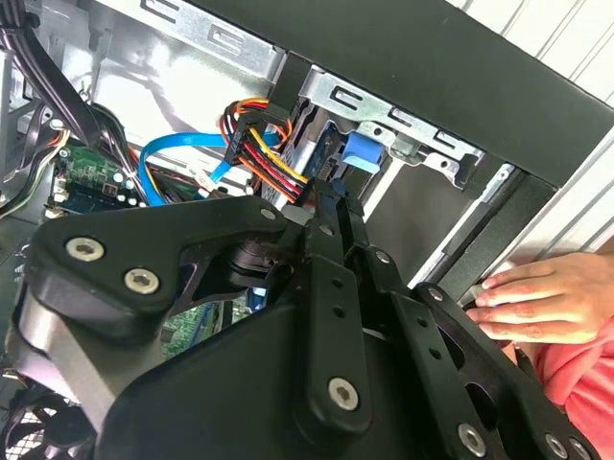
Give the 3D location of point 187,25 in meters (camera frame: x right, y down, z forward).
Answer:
(-0.039, -0.067, 0.124)

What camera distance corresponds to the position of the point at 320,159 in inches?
6.93

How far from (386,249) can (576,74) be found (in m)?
0.227

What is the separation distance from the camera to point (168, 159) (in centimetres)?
32.6

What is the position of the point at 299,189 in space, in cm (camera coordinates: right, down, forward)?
(-0.2, -1.7, 16.7)

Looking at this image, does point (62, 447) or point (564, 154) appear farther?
point (62, 447)

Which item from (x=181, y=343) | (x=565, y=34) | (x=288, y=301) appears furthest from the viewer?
(x=181, y=343)

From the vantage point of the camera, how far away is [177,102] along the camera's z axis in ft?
0.991

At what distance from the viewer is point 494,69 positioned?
13.7cm

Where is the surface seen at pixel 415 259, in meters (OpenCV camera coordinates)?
(0.065, 0.018, 0.225)

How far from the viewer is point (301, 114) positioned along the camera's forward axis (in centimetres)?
21.8

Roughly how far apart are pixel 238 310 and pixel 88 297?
1.153 feet

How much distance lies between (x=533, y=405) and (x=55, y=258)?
0.333 ft

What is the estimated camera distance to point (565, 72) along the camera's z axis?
31.5 cm

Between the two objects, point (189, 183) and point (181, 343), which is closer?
point (189, 183)

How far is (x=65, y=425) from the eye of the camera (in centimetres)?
33.6

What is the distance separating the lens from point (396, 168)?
0.575 feet

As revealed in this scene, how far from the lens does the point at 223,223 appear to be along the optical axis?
9.6 cm

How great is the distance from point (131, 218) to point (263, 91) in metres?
0.244

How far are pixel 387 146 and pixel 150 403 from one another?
0.140 metres

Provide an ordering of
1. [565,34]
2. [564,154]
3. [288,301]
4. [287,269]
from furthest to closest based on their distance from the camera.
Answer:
[565,34]
[564,154]
[287,269]
[288,301]

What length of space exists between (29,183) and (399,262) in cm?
29.9

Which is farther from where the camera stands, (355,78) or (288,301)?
(355,78)
